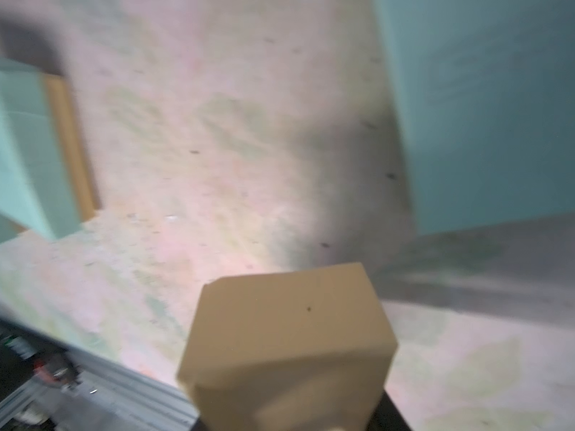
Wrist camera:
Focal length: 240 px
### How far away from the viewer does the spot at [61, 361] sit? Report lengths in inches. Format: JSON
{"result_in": 13.5}

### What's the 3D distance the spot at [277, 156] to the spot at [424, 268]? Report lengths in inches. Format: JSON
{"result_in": 2.9}

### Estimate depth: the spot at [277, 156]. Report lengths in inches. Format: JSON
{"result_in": 4.1}

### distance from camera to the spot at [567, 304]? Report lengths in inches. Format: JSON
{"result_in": 3.2}

